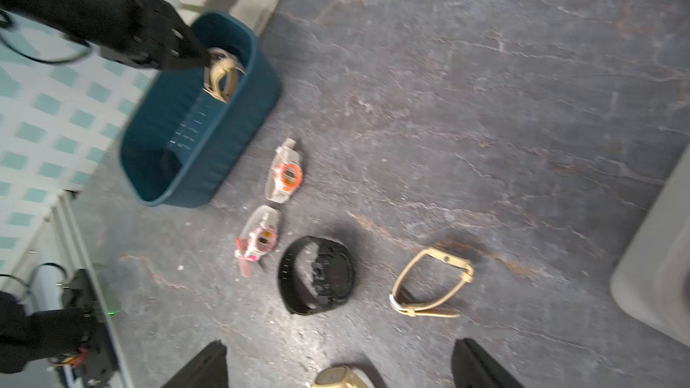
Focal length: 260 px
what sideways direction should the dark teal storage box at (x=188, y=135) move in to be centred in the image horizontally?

Right.

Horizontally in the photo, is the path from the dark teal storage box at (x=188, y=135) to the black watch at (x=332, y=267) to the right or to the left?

Right.

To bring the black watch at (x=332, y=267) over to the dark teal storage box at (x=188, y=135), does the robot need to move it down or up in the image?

Up.

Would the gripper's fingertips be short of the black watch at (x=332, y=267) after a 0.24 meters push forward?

No.

